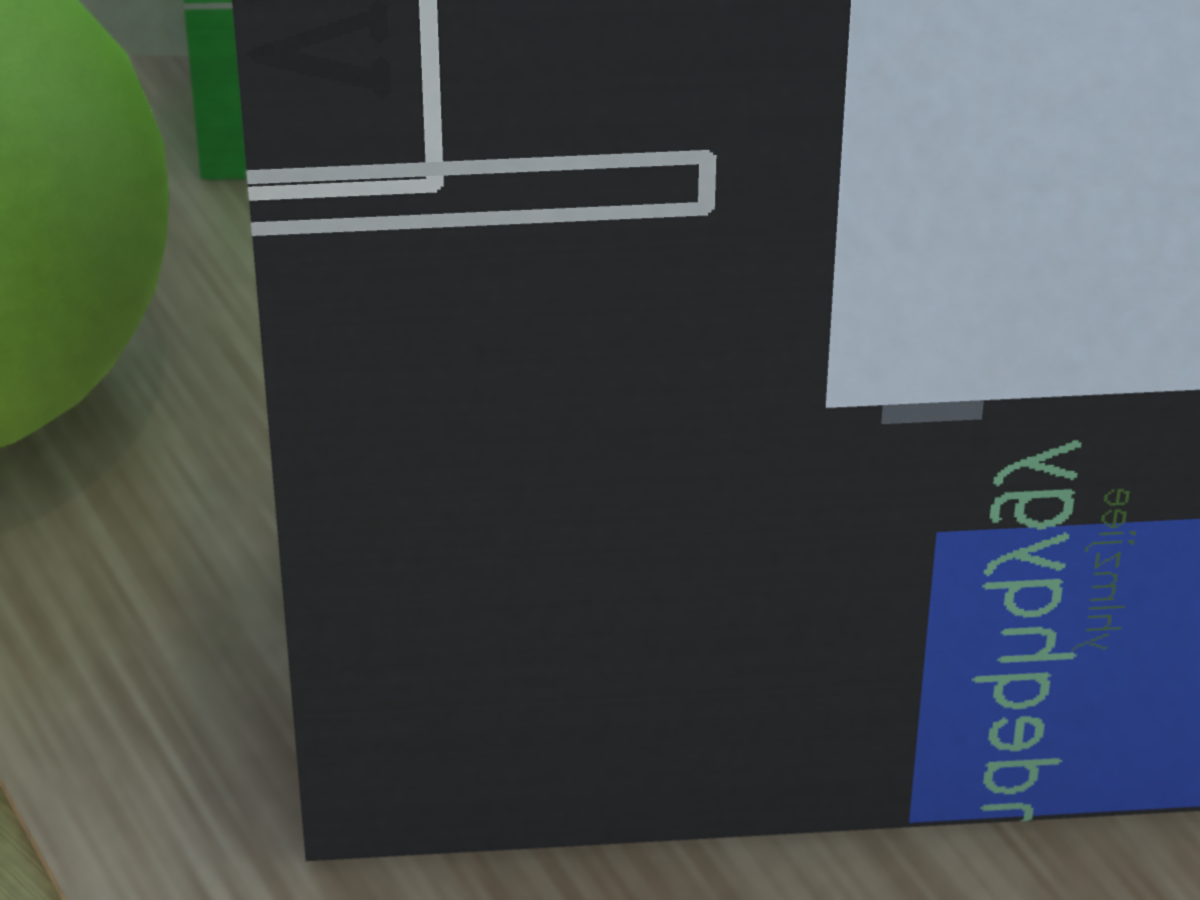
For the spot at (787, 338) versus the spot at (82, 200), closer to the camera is the spot at (787, 338).
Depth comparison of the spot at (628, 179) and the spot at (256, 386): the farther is the spot at (256, 386).
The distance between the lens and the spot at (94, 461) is 49.6 centimetres.
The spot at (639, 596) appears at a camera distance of 40.8 centimetres.
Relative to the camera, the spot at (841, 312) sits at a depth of 38.0 centimetres.
